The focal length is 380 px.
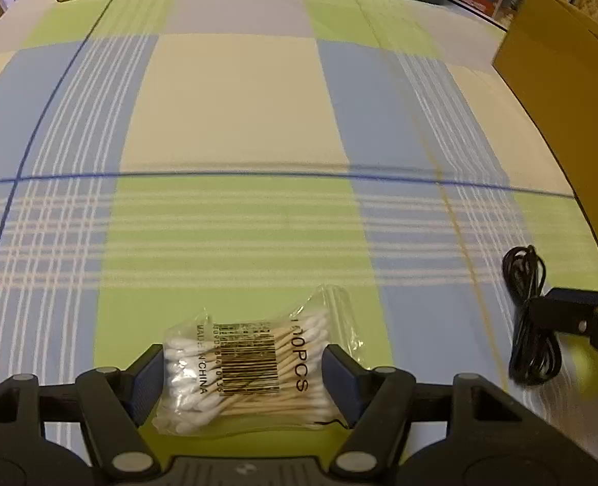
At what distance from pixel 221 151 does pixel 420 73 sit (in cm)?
22.6

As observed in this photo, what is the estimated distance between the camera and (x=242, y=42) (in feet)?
1.005

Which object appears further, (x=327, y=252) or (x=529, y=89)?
(x=529, y=89)

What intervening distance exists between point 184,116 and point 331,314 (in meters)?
0.167

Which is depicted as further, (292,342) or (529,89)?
(529,89)

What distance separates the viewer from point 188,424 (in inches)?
4.83

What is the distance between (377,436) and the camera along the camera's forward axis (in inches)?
2.65

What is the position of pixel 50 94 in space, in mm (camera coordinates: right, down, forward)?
(-190, -120, 237)

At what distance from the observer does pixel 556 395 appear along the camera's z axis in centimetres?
19.2

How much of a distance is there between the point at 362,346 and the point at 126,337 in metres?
0.116

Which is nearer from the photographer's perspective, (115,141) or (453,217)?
(115,141)

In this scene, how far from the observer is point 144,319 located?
17.1 cm

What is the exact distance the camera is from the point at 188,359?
13.4cm

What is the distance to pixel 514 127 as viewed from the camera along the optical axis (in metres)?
0.331

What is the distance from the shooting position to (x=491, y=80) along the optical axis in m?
0.373

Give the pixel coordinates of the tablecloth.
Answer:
(226, 104)

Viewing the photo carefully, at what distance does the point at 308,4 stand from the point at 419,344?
1.226 feet

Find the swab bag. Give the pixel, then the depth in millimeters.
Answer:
[251, 380], 136 millimeters

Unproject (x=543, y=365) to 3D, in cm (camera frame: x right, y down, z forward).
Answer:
(15.3, 7.1, 19.0)
